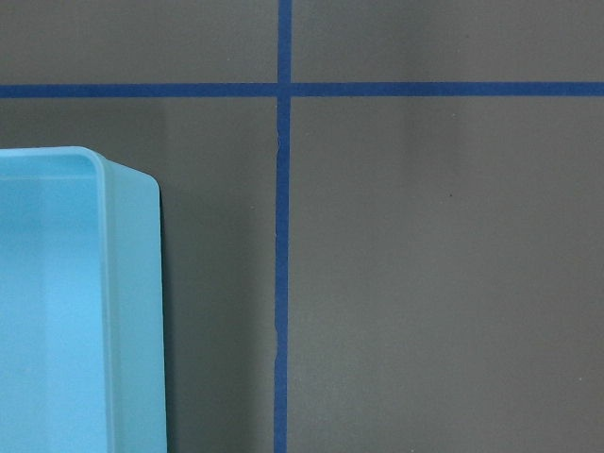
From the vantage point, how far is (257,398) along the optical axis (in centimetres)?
34.7

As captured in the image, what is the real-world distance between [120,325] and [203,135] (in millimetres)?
156

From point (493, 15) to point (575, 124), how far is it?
10.2cm

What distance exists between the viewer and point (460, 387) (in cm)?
34.0

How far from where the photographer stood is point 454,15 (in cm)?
32.6

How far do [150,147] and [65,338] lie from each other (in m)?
0.167

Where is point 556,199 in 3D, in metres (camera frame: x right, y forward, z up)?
(0.193, 0.330, 0.019)

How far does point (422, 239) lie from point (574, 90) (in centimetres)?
15.8

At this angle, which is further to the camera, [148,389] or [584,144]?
[584,144]

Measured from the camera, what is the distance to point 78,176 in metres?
0.338

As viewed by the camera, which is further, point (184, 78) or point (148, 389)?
point (184, 78)

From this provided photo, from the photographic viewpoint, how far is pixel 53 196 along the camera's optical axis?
1.125 ft

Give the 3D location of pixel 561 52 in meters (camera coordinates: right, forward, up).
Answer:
(0.193, 0.324, 0.129)

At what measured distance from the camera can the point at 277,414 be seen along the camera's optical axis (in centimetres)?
34.7

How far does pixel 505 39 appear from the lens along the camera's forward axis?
1.067 ft

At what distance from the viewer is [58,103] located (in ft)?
1.121

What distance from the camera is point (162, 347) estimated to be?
1.120 feet

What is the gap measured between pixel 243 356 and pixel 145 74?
0.234 meters

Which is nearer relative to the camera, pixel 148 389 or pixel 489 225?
pixel 148 389

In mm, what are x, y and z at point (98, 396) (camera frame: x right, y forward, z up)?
(-164, 349, -138)

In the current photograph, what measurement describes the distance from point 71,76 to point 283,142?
0.174 metres
